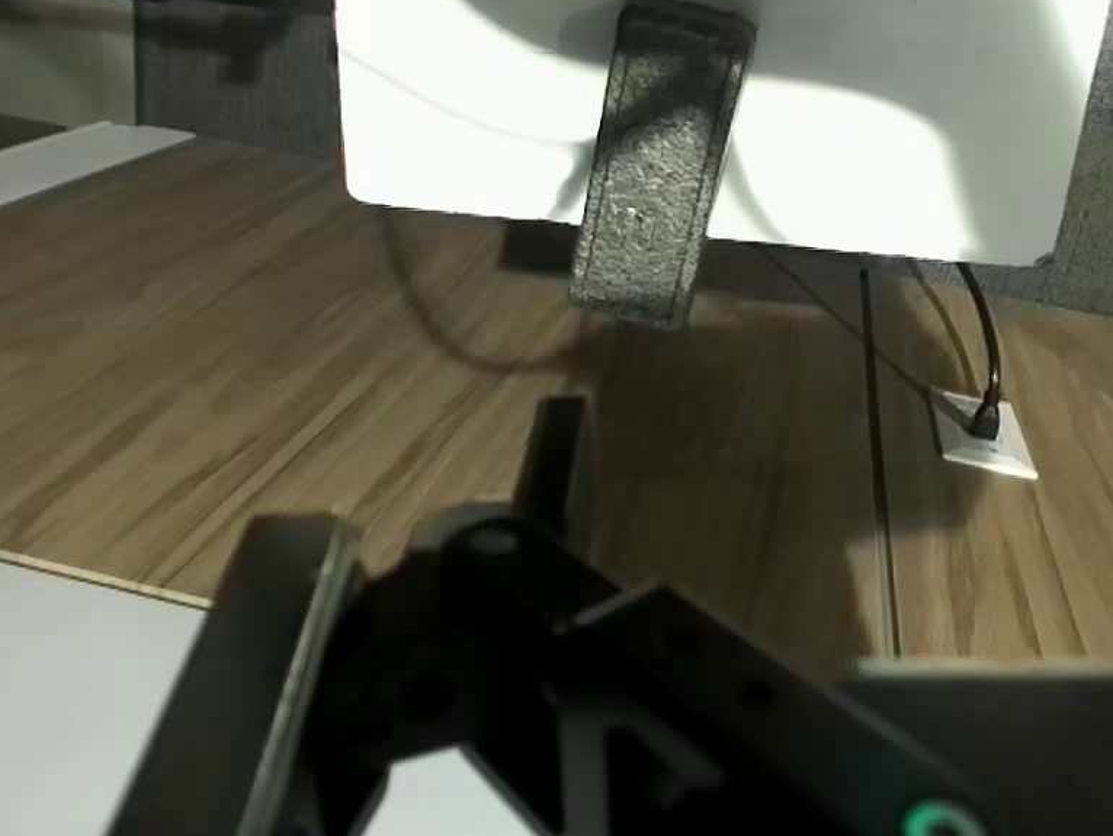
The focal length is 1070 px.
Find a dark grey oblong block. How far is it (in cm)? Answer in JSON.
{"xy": [686, 42], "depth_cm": 38.8}
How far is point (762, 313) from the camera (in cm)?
116.2
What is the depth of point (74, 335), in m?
0.895
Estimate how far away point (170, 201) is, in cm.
122.3
